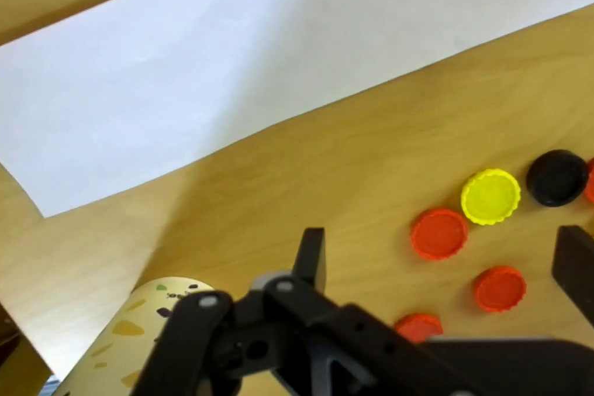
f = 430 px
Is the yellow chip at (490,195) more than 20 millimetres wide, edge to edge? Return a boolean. True
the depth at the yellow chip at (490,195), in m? 0.231
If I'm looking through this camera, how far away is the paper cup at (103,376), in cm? 17.2
